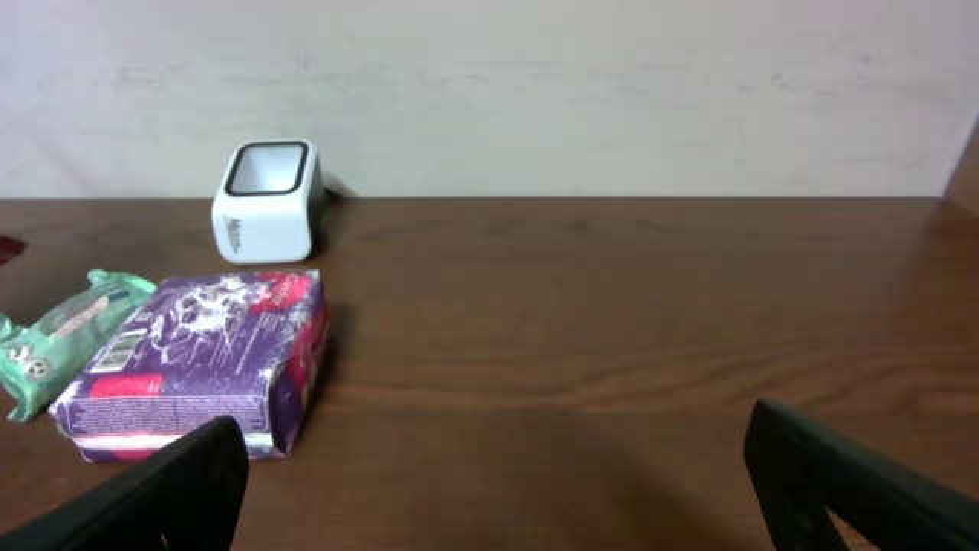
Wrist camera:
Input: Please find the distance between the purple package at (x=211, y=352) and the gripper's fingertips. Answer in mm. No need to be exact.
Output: 243
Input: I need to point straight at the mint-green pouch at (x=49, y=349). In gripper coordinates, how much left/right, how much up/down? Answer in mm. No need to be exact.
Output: left by 283; down by 106
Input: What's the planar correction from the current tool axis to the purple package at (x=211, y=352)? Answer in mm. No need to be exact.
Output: left by 157; down by 87
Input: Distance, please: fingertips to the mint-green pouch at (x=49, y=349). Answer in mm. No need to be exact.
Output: 359
